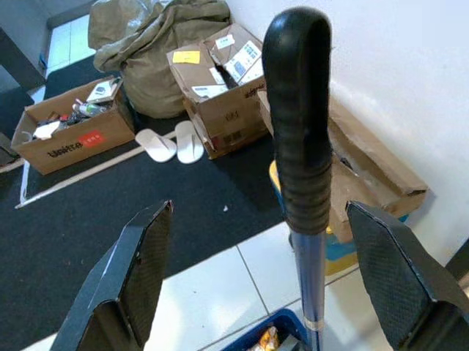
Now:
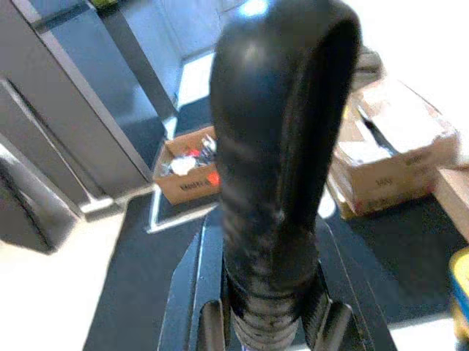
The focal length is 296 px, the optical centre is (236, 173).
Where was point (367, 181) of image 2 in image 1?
[216, 116]
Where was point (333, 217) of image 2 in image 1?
[202, 158]
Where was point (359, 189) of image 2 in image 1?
[211, 125]
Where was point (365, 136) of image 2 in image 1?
[217, 80]
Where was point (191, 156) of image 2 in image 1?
[58, 120]
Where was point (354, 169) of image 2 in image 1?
[201, 105]
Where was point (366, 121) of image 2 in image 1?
[217, 66]
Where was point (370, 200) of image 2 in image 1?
[224, 135]
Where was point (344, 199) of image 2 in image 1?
[205, 139]
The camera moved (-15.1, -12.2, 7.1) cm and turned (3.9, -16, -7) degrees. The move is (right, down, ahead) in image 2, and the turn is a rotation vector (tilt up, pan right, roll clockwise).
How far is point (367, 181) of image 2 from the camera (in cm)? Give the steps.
Same point in image 1: (216, 116)
Lens distortion: small
Without the rotation = (216, 116) rotated by (-3.9, 16, 7) degrees = (305, 139)
Shift in x = 305 - 367 = -62 px
Pixels from centre = 305 - 236 = 69 px
Depth = (focal length * move right - pixels from centre * move ahead) / shift = (296 * (-15.1) - 69 * 7.1) / (-62) = (-4469.6 - 489.9) / (-62) = -4959.5 / (-62) = 80.0 cm
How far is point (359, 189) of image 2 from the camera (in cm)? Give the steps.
Same point in image 1: (211, 125)
Lens distortion: small
Without the rotation = (211, 125) rotated by (-3.9, 16, 7) degrees = (299, 147)
Shift in x = 299 - 359 = -60 px
Pixels from centre = 299 - 236 = 63 px
Depth = (focal length * move right - pixels from centre * move ahead) / shift = (296 * (-15.1) - 63 * 7.1) / (-60) = (-4469.6 - 447.3) / (-60) = -4916.9 / (-60) = 81.9 cm
